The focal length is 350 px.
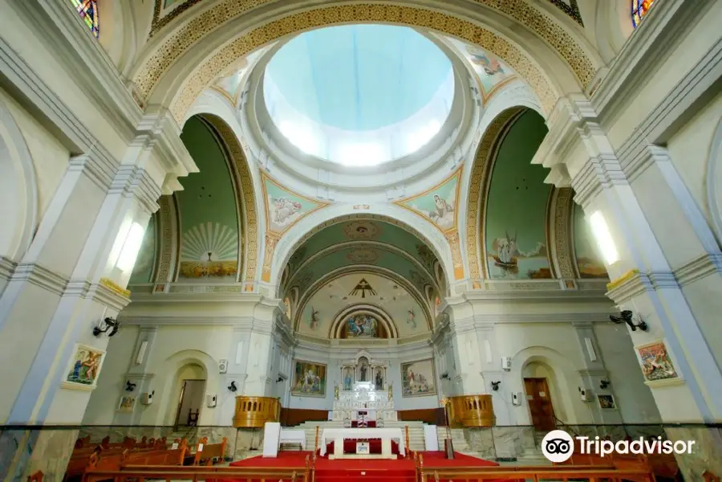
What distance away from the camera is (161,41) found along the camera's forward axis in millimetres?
5719

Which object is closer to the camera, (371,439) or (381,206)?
(371,439)

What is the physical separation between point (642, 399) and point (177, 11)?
14355mm

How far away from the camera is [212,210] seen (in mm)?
12141

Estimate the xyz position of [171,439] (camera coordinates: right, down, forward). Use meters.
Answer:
(-5.34, 5.56, 9.92)

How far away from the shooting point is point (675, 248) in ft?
13.1

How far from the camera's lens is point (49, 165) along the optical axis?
411 cm

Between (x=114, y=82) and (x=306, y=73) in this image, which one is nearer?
(x=114, y=82)

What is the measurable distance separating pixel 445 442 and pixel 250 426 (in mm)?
5445

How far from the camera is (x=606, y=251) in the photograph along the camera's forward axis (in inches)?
188

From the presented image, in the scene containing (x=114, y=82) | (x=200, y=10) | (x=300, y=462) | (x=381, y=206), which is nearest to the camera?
(x=114, y=82)

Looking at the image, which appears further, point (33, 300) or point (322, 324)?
point (322, 324)

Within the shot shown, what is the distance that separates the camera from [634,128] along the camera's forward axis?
14.9ft

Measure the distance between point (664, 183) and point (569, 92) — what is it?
2.07m

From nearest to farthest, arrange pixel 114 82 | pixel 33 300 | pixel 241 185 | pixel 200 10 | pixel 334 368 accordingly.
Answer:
1. pixel 33 300
2. pixel 114 82
3. pixel 200 10
4. pixel 241 185
5. pixel 334 368

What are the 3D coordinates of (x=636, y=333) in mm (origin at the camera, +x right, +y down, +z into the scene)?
(3283, 1104, 4203)

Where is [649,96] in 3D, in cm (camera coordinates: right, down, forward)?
(354, -177, 433)

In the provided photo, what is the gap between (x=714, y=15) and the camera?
3.60m

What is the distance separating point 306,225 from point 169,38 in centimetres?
834

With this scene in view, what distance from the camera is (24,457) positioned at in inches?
132

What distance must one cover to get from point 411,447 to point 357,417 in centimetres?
436

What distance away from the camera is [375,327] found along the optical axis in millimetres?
20641

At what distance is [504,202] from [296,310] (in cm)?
1126
